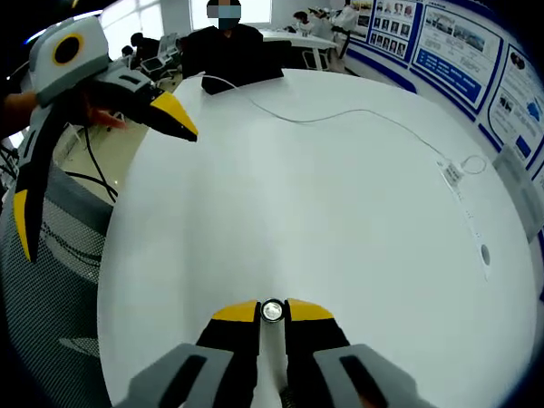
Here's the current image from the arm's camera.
Point (179,113) from point (150,177), distance? Answer in centimeters.
16.6
Of point (162,267) and point (179,113), is the latter farther from the camera? Write 1 for yes and 0 for no.
0
Distance of point (356,222) from the lens? Answer in centimeters.
20.2
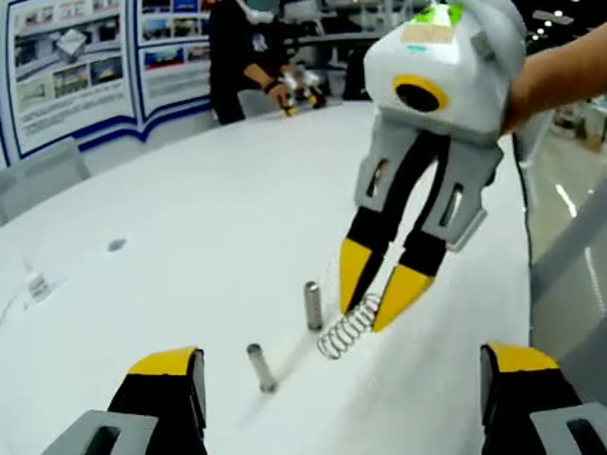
Point (347,395) from point (170,281), distance? Answer in centimeters.
27.1
Of point (292,226) and point (170,281), is the latter farther from the camera? Write 1 for yes and 0 for no.
0
Distance of point (473,49) from the lens? Answer in centimeters.
10.0
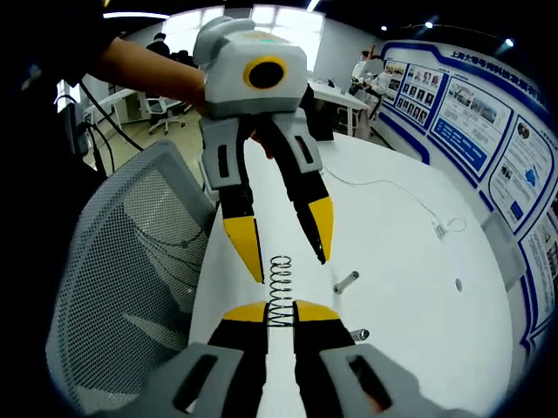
Point (229,131) from point (126,259), distance? Answer in centimeters.
20.2
Of point (229,131) and point (352,235), is the latter farther from the camera? Write 1 for yes and 0 for no.
1
Distance of point (435,239) from the lens? Answer in centimeters.
38.5
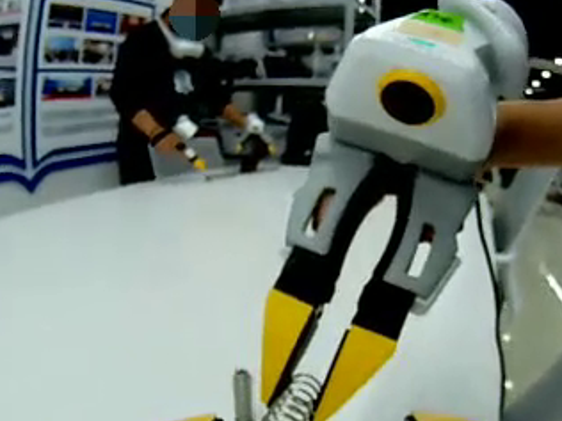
Point (301,68) from point (16,68), distance? Answer in centimeters.
183.7
Of point (301,68) and point (431,262), is the latter farther from the camera? Write 1 for yes and 0 for no.
0
Distance of point (217,182) from the lens? Answer in centimeters.
138.9
